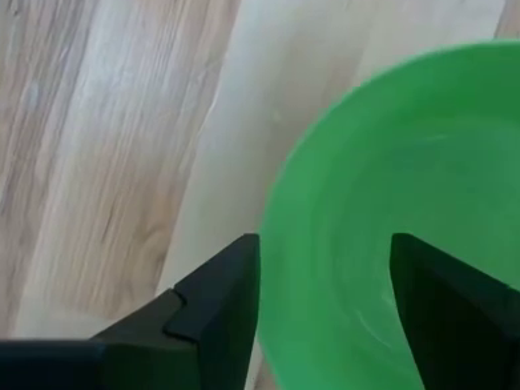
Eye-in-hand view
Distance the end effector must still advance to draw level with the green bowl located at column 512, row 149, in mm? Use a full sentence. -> In the pointing direction, the distance still to close between the jaws and the green bowl located at column 512, row 149 is 40 mm.
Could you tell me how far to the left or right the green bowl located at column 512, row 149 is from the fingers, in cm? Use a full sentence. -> Seen from the wrist camera, the green bowl located at column 512, row 149 is offset from the fingertips by 6.3 cm to the right.
